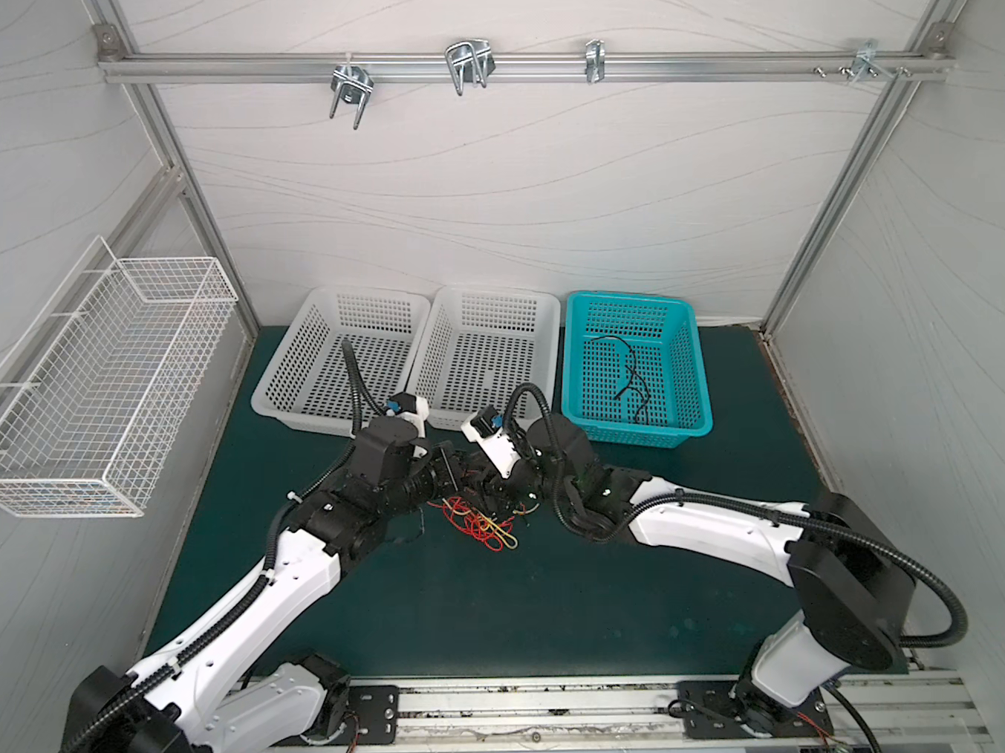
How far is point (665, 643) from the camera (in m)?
0.836
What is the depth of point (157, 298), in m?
0.827
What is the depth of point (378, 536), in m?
0.579
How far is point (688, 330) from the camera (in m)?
1.120
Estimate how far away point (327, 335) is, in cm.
120.6
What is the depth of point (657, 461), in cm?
113.3
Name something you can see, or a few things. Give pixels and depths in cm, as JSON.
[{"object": "black cable", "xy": [635, 373], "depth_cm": 115.9}, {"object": "teal plastic basket", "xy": [636, 367], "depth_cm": 116.6}, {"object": "aluminium base rail", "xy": [474, 705], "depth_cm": 76.6}]
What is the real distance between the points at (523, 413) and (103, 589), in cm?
73.2
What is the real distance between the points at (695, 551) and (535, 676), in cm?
36.1
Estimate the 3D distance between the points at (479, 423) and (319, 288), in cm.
64.7
